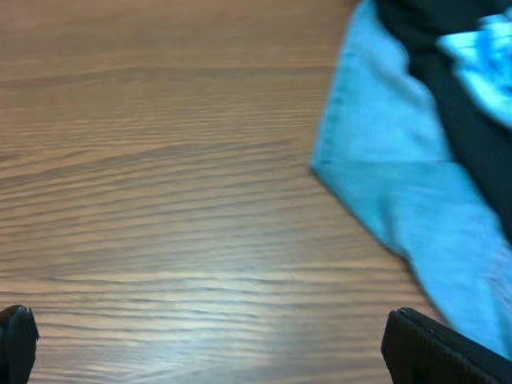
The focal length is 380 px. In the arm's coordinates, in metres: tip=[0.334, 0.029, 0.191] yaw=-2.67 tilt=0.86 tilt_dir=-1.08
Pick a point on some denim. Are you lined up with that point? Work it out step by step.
Denim: at (386, 167)
Spot straight below the gripper: (216, 348)
Gap right in the image ~ 0.147 m
Gap up in the image ~ 0.143 m
Image right, in the arm's axes = (cos(yaw), sin(yaw)) = (cos(-2.67), sin(-2.67)) = (-0.891, -0.454)
Image up, in the arm's axes = (-sin(yaw), cos(yaw)) = (0.454, -0.891)
Move = gap right * image right + gap up * image up = 0.147 * (-0.891, -0.454) + 0.143 * (0.454, -0.891) = (-0.066, -0.194) m
New position = tip + move = (0.334, 0.029) + (-0.066, -0.194) = (0.268, -0.165) m
Length of the move = sqrt((-0.066)**2 + (-0.194)**2) = 0.205 m
Lined up (within 0.02 m)? 0.205 >= 0.02, so no
